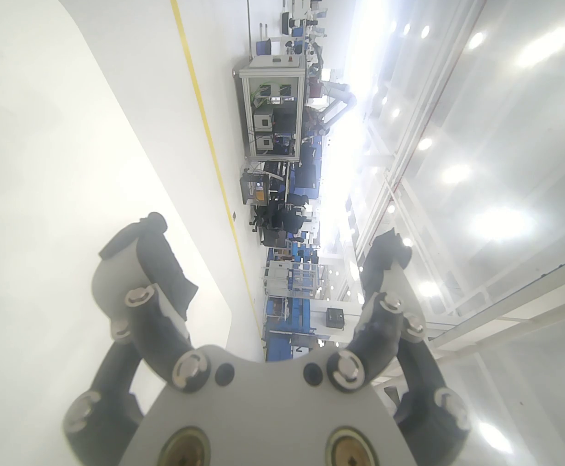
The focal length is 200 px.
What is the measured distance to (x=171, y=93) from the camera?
134.5 cm

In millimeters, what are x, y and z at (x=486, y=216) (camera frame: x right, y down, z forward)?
(3750, -325, 3955)

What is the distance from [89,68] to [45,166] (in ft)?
0.448

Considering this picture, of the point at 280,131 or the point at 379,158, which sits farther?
the point at 379,158

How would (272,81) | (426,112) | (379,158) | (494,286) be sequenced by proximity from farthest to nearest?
(379,158)
(426,112)
(494,286)
(272,81)

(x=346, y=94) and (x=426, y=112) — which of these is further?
(x=426, y=112)

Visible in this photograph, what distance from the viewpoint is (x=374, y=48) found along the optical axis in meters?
4.895

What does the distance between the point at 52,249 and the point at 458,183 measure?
18.995 feet

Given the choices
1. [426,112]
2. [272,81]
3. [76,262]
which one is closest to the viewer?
[76,262]

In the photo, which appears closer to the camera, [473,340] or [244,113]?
[244,113]

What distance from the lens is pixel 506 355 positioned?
4.214 metres

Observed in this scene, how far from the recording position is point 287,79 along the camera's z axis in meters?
2.576

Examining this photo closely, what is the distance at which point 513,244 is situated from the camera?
11.946 feet

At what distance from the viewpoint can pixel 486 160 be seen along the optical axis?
3.848 meters

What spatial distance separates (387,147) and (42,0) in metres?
6.772

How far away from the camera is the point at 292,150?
133.13 inches

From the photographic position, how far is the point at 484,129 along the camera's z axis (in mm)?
3840

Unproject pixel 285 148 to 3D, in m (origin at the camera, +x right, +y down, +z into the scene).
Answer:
(0.040, -1.407, 3.377)

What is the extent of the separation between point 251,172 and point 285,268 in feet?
11.770

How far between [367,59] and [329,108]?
3125 mm

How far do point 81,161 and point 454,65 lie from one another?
255.27 inches

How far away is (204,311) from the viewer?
62.3 centimetres

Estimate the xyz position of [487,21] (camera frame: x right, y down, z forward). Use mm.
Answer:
(3630, -3777, 3720)
